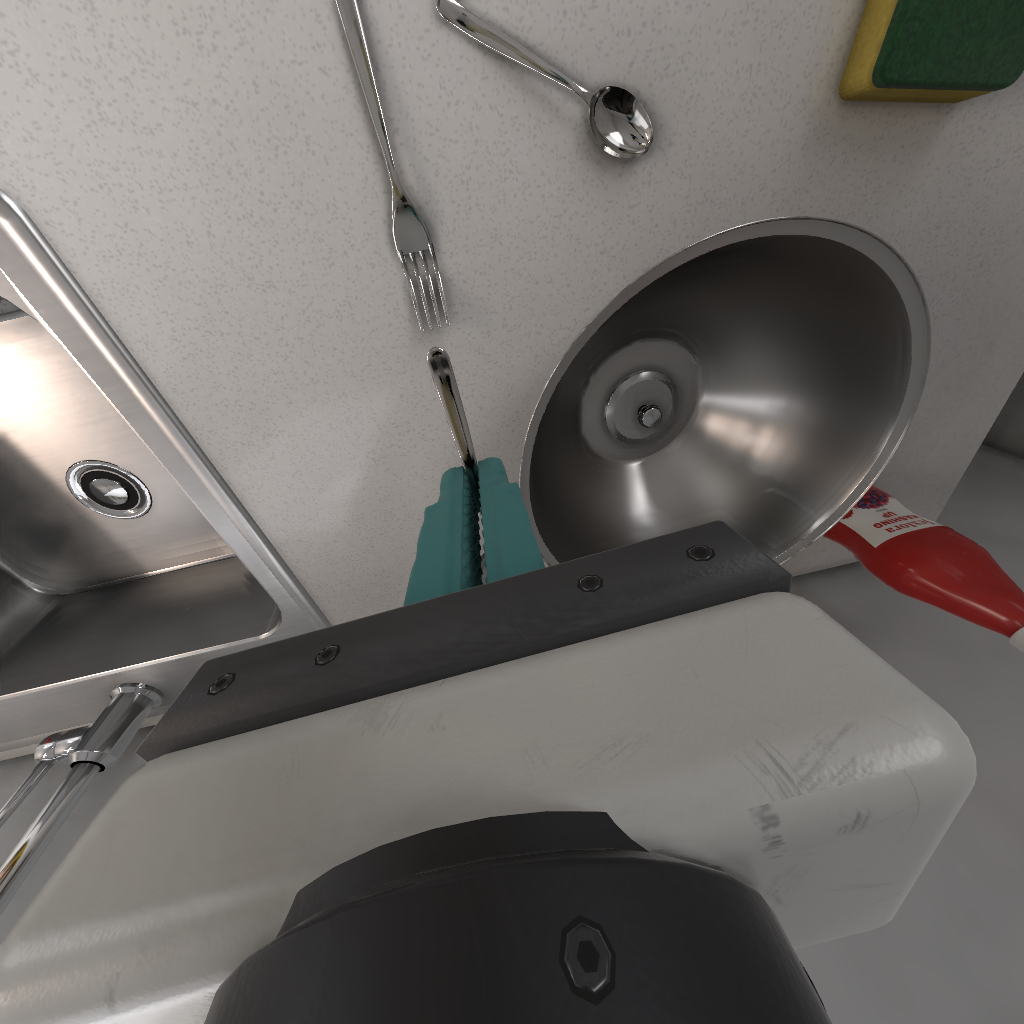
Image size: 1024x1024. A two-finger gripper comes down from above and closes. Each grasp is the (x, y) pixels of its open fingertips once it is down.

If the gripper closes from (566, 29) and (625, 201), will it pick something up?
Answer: No

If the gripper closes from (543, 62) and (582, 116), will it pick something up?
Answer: No

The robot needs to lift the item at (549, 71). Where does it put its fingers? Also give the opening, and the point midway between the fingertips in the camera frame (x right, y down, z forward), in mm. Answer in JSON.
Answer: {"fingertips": [[555, 121], [579, 61]], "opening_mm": 28, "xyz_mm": [33, -251, 226]}

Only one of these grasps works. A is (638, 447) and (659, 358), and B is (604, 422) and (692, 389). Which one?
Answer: A

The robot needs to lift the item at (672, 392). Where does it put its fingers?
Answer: [[607, 447], [676, 366]]

